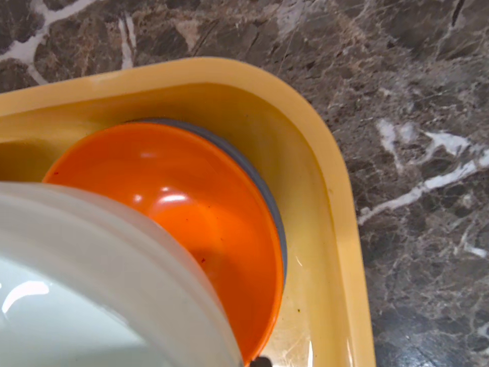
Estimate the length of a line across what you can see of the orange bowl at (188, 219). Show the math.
Physical size ≈ 9.4 cm
Edges: (100, 130), (282, 295)
Apparent size = √((282 − 100)² + (295 − 130)²) = 246 px
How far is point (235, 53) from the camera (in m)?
0.18
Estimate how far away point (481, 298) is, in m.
0.18
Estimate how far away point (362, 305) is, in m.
0.12
